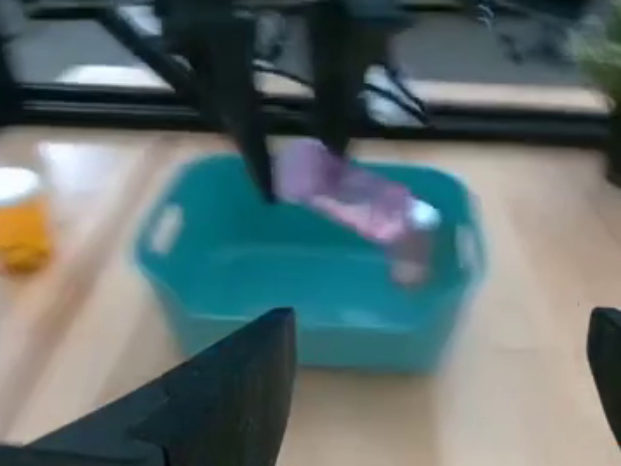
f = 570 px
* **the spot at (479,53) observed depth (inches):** 132.9
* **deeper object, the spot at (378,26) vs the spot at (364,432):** spot at (364,432)
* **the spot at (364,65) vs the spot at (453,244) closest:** spot at (364,65)
